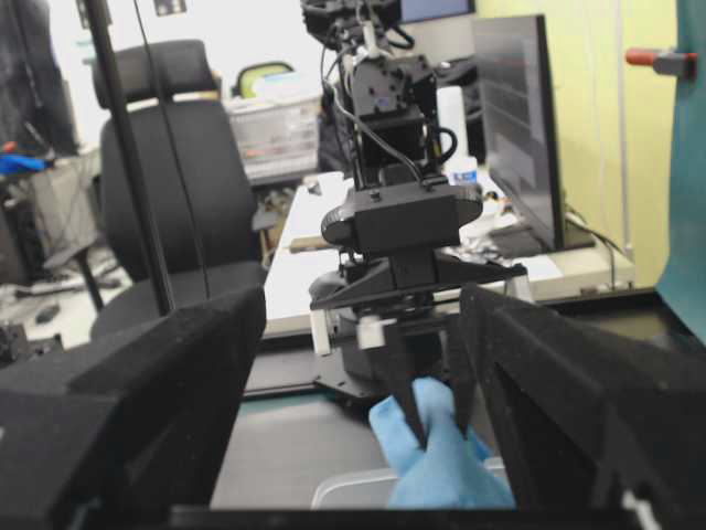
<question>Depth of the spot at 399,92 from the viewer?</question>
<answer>Roughly 49.5 centimeters</answer>
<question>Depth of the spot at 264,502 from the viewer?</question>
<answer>Roughly 64.2 centimeters</answer>
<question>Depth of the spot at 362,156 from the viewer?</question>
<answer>Roughly 50.9 centimeters</answer>
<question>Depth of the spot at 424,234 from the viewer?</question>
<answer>Roughly 41.8 centimeters</answer>
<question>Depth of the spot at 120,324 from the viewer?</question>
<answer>Roughly 179.3 centimeters</answer>
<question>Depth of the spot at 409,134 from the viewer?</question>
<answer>Roughly 49.1 centimeters</answer>
